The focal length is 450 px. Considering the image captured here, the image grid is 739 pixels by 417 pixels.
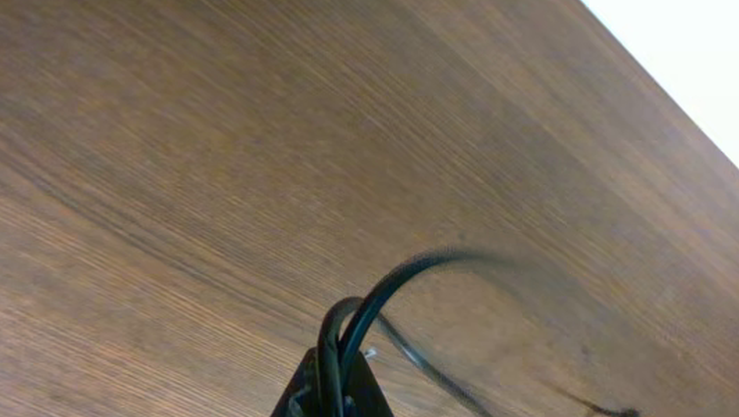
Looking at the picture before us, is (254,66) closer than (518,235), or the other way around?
(254,66)

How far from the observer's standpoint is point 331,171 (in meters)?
0.339

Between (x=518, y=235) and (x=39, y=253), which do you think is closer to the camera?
(x=39, y=253)

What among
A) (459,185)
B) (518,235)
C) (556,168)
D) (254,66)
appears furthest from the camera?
(556,168)

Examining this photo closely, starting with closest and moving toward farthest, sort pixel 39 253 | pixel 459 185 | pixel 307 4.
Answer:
pixel 39 253
pixel 307 4
pixel 459 185

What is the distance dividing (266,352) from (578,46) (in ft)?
1.374

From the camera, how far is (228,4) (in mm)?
314

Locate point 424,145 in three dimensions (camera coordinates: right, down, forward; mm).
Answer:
(45, -52, 378)

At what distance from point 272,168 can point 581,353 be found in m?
0.342

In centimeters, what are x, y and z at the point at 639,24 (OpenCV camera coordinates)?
(27.3, -18.6, 46.9)

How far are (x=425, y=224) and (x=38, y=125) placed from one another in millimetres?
277

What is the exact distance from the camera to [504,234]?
409mm

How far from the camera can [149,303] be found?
278 millimetres

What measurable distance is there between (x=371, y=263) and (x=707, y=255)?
1.432 ft

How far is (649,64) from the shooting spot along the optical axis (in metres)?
0.506

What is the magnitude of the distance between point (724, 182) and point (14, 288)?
713mm

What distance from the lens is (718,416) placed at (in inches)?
20.83

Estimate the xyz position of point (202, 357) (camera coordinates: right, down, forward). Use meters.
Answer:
(-0.110, 0.098, 0.290)

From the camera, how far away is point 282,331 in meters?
0.315

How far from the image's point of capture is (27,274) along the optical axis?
0.250 metres

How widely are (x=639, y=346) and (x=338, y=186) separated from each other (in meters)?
0.370

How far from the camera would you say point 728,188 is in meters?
0.567

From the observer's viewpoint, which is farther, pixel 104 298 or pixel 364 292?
pixel 364 292
